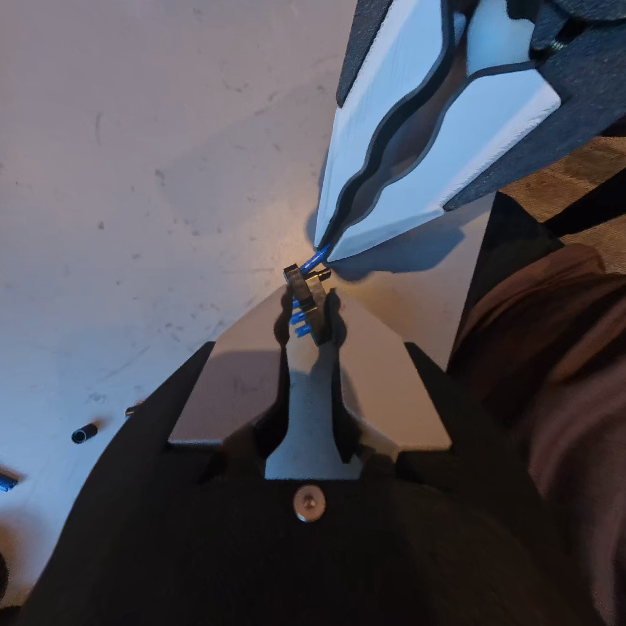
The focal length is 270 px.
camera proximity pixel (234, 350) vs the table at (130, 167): pixel (234, 350)
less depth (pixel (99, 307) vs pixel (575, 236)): pixel (99, 307)
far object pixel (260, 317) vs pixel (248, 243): pixel (248, 243)
